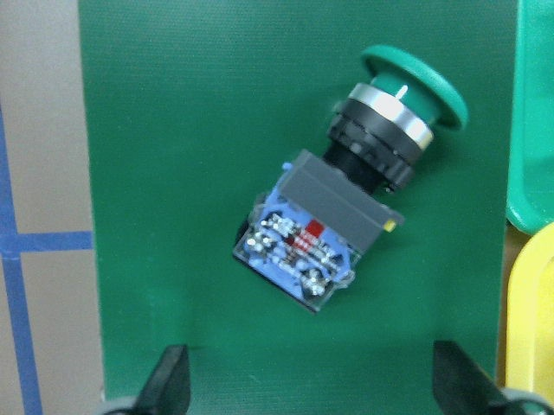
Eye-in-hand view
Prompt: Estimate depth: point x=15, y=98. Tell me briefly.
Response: 20.7 cm, roughly.

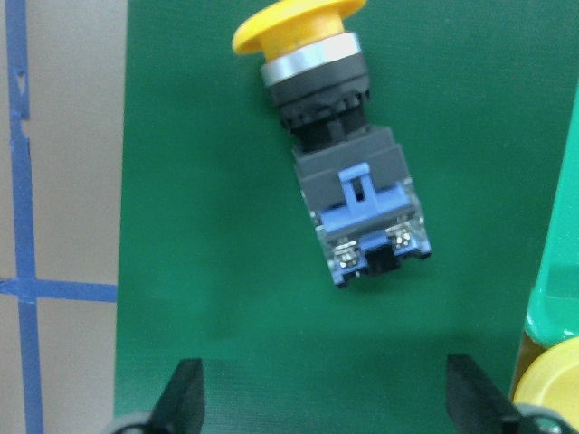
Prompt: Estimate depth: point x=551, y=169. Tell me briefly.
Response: 14.3 cm, roughly.

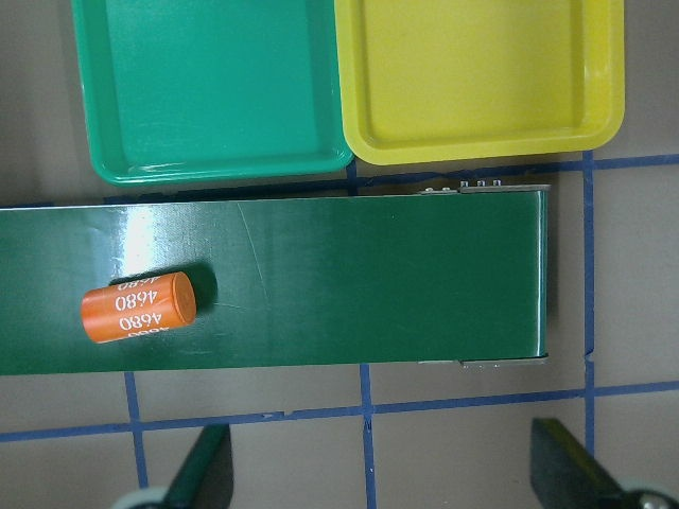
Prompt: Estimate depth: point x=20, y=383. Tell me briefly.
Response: 52.0 cm, roughly.

